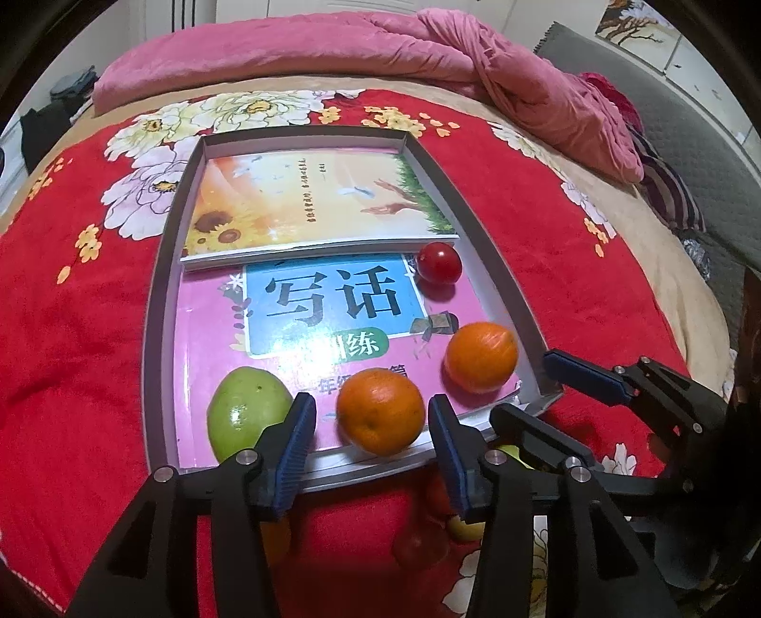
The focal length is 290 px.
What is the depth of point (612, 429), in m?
0.173
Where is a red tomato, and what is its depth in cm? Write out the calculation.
Position in the image: (440, 265)
Endpoints: (416, 257), (462, 267)
Apparent size = sqrt((462 - 416)^2 + (267 - 257)^2) = 47 px
True size: about 3.2 cm
Distance from the camera = focal length * true size / apparent size = 290 * 3.2 / 47 = 19.7 cm
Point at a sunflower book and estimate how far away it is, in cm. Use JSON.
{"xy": [313, 202], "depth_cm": 21.3}
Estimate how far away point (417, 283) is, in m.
0.205
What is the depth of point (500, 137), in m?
0.362
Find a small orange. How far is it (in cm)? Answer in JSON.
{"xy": [482, 352], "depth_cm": 14.7}
